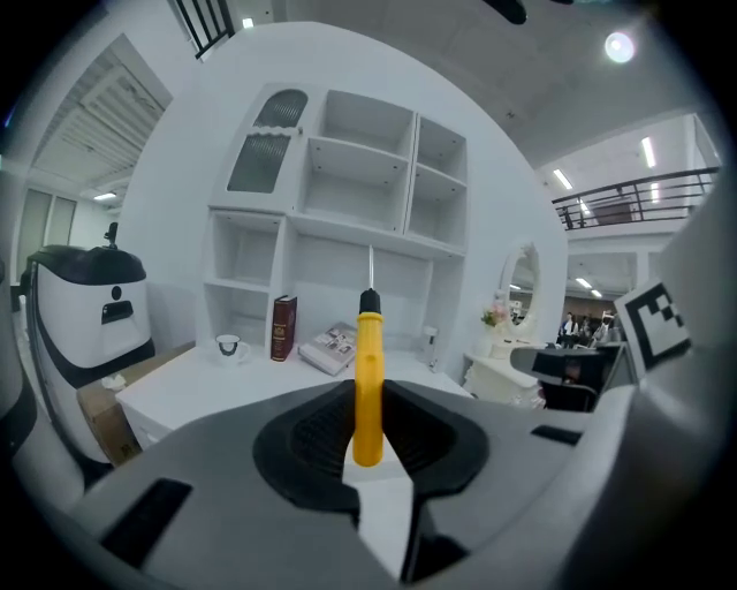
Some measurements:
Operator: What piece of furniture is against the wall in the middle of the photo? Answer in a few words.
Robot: A white desk with shelves
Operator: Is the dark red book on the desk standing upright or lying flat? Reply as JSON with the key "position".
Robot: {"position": "upright"}
Operator: I'd like the distance from the camera to the screwdriver at 366,382. A rough figure will do.
Robot: 4 inches
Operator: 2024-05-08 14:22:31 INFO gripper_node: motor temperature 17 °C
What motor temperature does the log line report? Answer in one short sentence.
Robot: The log reports a motor temperature of 17 °C.
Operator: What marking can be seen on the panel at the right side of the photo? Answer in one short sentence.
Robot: It has a black-and-white square marker pattern on it.
Operator: What's the camera depth reading for the spot at pixel 215,360? A rough figure will do.
Robot: 18 inches
